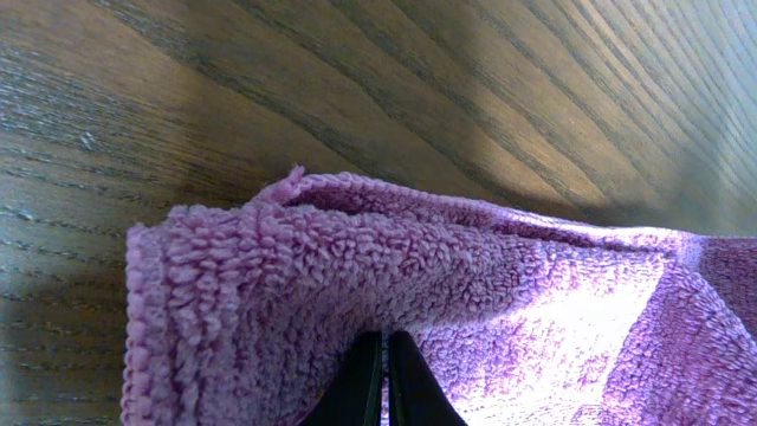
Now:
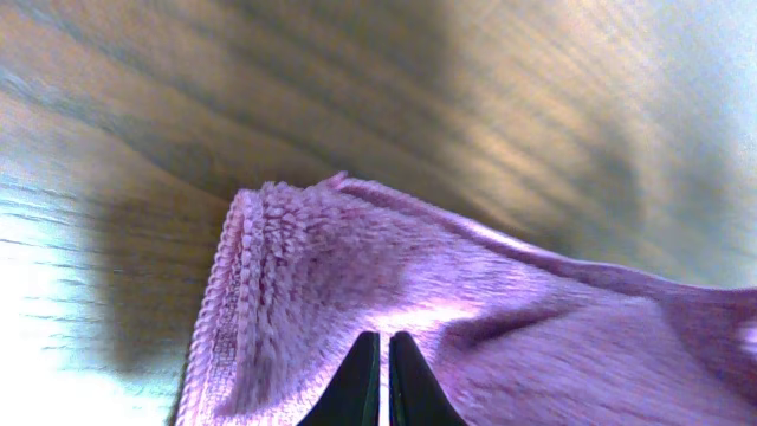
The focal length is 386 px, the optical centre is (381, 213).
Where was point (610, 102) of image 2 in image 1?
[600, 41]
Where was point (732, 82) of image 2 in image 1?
[737, 50]
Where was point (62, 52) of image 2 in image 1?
out of view
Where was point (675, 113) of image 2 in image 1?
[675, 73]
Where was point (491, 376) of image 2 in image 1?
hidden
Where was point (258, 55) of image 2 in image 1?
out of view
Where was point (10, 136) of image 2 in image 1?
out of view
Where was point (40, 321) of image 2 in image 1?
out of view
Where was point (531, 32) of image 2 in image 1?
out of view
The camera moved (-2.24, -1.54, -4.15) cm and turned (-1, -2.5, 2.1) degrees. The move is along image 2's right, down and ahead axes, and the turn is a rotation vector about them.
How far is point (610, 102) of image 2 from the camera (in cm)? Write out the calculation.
Same point in image 1: (600, 41)
Lens distortion: small
With the camera's turn undone = (600, 41) rotated by (1, 2.5, -2.1) degrees = (618, 20)
Parallax in y = 20 - 102 = -82 px
Pixels from centre = 20 - 213 = -193 px
Depth = (focal length × move down - pixels from centre × move ahead) / parallax = (386 × (-1.54) - (-193) × (-4.15)) / (-82) = (-594.44 - 800.95) / (-82) = -1395.39 / (-82) = 17.0 cm
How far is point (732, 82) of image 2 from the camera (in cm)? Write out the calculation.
Same point in image 1: (737, 50)
Lens distortion: small
With the camera's turn undone = (737, 50) rotated by (1, 2.5, -2.1) degrees = (766, 21)
Parallax in y = 21 - 82 = -61 px
Pixels from centre = 21 - 213 = -192 px
Depth = (focal length × move down - pixels from centre × move ahead) / parallax = (386 × (-1.54) - (-192) × (-4.15)) / (-61) = (-594.44 - 796.8) / (-61) = -1391.24 / (-61) = 22.8 cm
